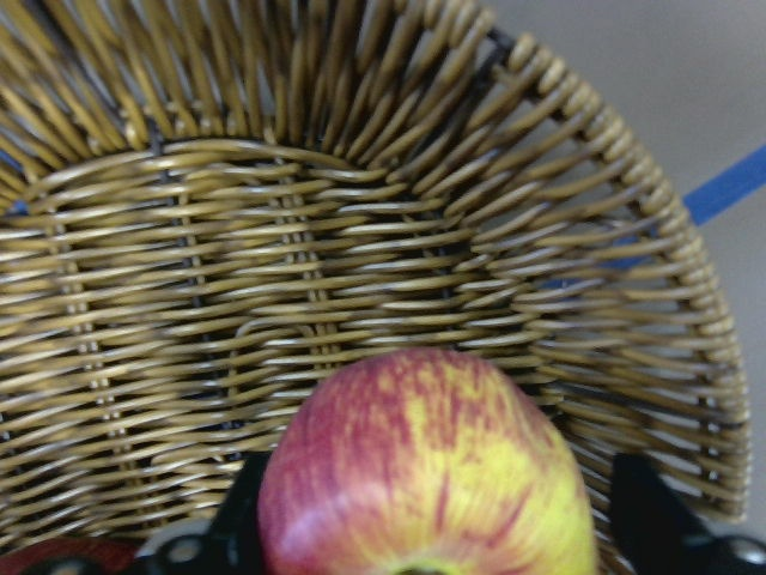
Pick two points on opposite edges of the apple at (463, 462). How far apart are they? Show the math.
True size ≈ 6.6 cm
Opposite edges: (268, 462), (576, 462)
Size in the image = 576 − 268 = 308 px
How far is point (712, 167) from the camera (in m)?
0.17
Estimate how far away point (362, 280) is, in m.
0.18
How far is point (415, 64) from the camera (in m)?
0.14
